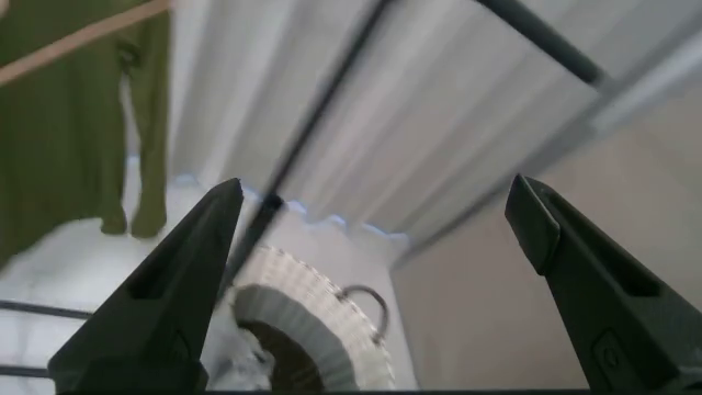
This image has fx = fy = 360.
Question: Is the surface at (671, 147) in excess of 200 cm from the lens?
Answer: No.

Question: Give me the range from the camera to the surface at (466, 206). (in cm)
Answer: 156.4

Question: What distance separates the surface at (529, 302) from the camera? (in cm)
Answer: 106.7

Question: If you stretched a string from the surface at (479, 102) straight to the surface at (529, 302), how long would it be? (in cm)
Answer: 63.8

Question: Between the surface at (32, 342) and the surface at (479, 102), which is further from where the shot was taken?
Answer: surface at (479, 102)

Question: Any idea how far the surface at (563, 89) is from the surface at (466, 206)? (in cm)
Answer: 59.8

